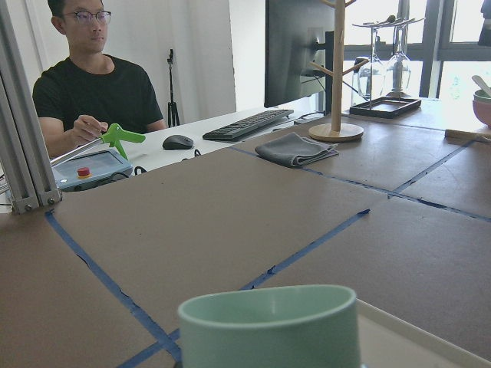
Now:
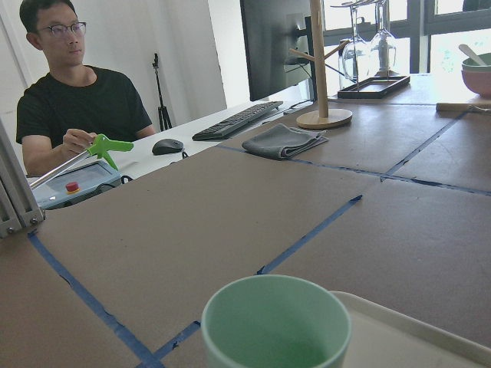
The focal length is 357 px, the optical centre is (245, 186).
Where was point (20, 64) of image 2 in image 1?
[37, 46]
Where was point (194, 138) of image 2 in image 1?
[204, 137]
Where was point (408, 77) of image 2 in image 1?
[419, 101]
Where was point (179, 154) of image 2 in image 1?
[191, 151]
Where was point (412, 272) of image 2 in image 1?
[414, 285]
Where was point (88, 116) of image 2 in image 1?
[102, 104]
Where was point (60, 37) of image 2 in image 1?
[84, 23]
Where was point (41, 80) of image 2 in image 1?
[59, 63]
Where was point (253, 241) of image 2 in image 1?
[264, 241]
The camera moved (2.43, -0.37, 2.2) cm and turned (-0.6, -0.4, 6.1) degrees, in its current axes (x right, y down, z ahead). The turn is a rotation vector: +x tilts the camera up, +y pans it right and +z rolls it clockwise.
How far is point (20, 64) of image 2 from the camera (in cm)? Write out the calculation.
Match in image 1: (37, 46)
Lens distortion: small
Corrected for the turn = (37, 46) rotated by (0.6, 0.4, -6.1) degrees = (26, 65)
Shift in x = 26 - 20 = 6 px, too small to triangulate
Estimated depth ≈ 217.5 cm
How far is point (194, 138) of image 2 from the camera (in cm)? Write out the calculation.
Match in image 1: (204, 137)
Lens distortion: small
Corrected for the turn = (204, 137) rotated by (0.6, 0.4, -6.1) degrees = (201, 138)
Shift in x = 201 - 194 = 7 px, too small to triangulate
Estimated depth ≈ 126.0 cm
